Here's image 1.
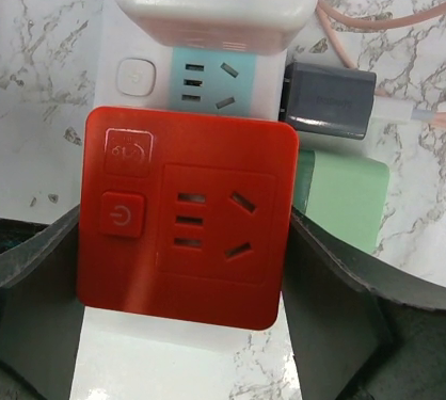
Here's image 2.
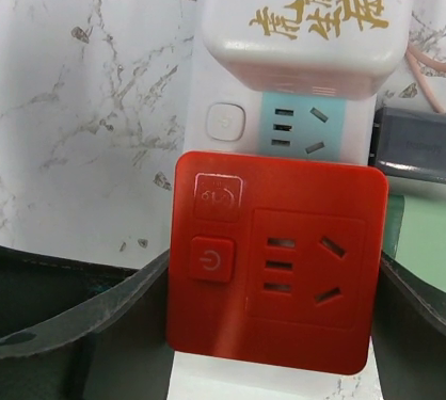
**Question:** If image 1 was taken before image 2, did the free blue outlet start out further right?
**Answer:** no

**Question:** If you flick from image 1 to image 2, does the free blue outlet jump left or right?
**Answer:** right

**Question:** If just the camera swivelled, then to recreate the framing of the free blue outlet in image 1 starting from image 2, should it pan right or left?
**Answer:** right

